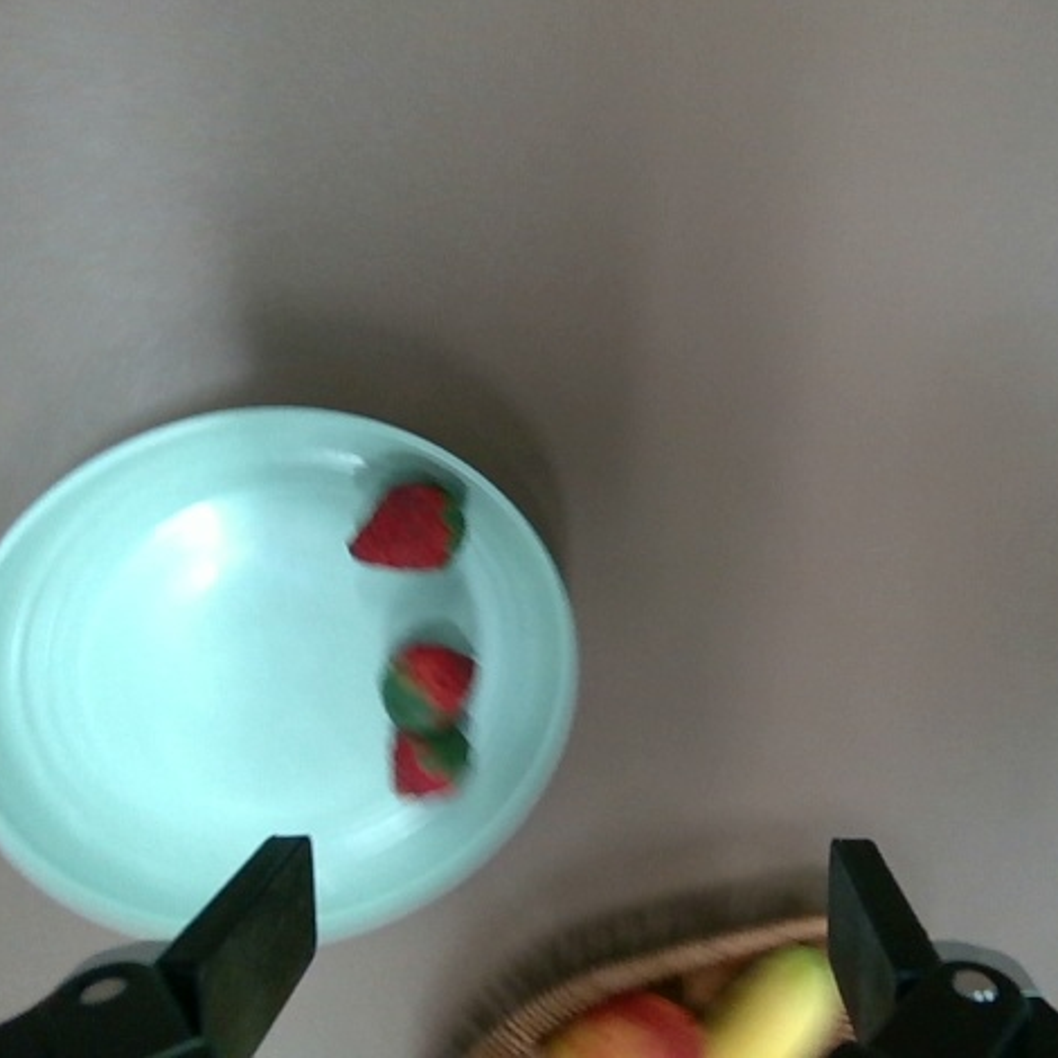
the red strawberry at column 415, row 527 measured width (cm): 2.9
